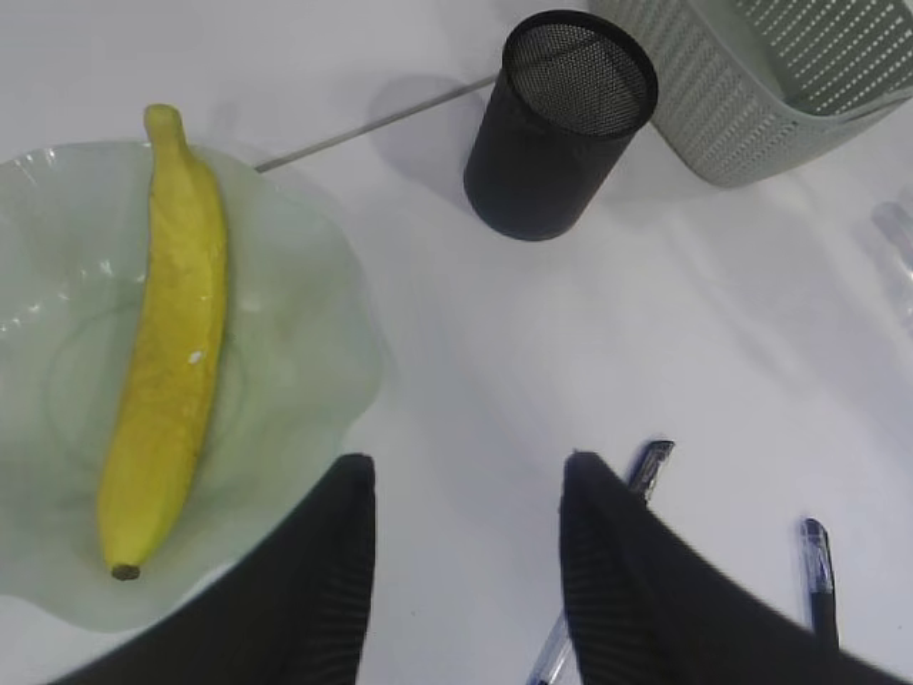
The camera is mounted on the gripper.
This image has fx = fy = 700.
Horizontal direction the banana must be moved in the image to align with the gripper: right.
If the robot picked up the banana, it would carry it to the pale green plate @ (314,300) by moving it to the right in the frame.
